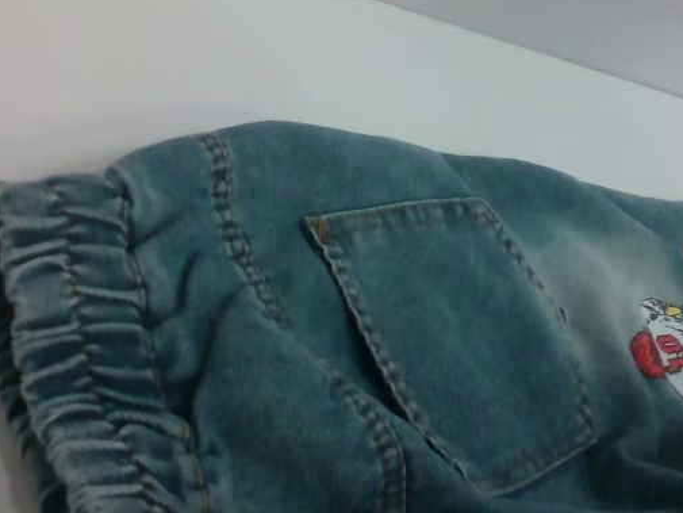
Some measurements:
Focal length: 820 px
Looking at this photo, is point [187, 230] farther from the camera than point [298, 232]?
No
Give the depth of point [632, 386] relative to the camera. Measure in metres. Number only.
0.369
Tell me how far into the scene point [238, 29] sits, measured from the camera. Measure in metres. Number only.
0.362
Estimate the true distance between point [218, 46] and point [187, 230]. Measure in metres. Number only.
0.119
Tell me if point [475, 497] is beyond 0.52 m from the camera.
No
